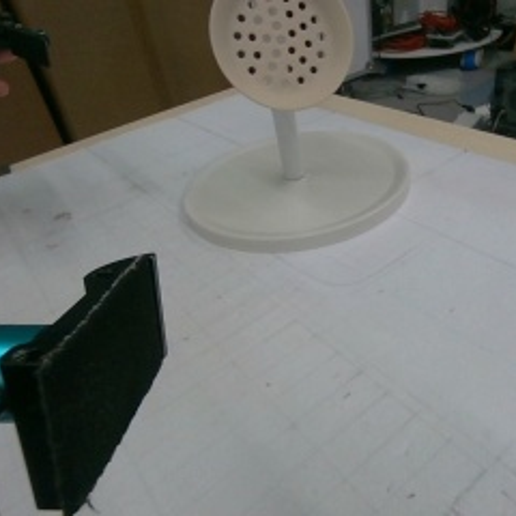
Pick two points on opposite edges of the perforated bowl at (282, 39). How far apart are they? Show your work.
Physical size ≈ 9.8 cm
Edges: (216, 54), (351, 54)
Size in pixels = 351 − 216 = 135 px
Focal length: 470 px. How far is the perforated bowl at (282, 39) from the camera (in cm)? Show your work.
Distance = focal length × physical size ÷ size in pixels = 470 × 9.8 ÷ 135 = 34.1 cm
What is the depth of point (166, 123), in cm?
63.7
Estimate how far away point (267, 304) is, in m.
0.309
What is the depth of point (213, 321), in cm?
30.1
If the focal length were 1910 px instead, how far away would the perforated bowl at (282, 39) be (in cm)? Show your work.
Distance = focal length × physical size ÷ size in pixels = 1910 × 9.8 ÷ 135 = 138.7 cm
